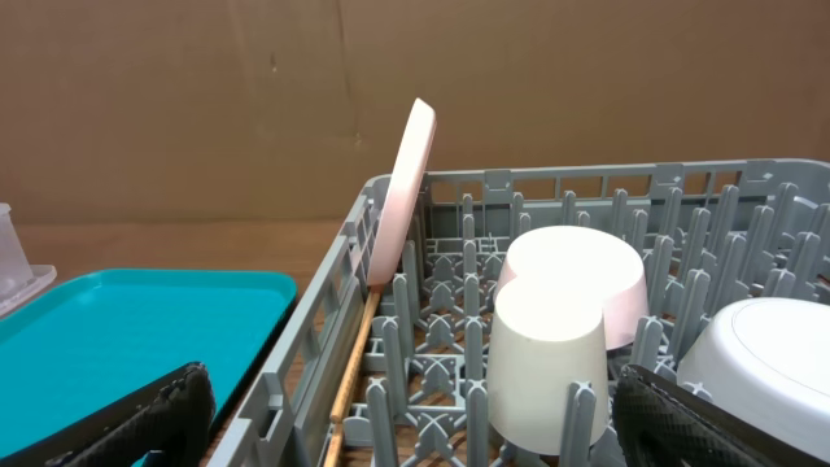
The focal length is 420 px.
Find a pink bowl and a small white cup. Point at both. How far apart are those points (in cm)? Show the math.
Pink bowl: pixel (575, 257), depth ≈ 31.9 cm
Small white cup: pixel (549, 335), depth ≈ 21.6 cm
Difference across the image ≈ 6.3 cm
Depth difference = 31.9 − 21.6 = 10.3 cm
Total distance = √(difference across the image² + depth difference²) = √(6.3² + 10.3²) = 12.1 cm
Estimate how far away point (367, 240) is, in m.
0.427
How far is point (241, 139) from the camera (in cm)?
62.7
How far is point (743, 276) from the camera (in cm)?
40.3
